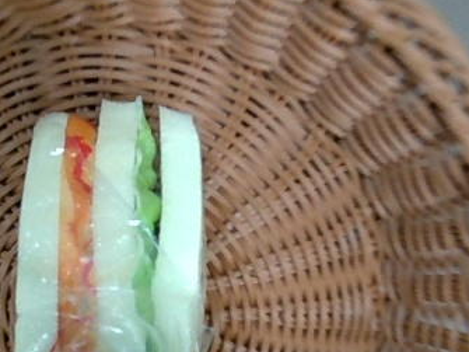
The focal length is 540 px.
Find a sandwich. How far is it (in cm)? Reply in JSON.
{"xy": [108, 305], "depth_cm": 13.0}
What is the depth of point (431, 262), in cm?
19.6
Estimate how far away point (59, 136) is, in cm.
14.5
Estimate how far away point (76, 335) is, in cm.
12.7
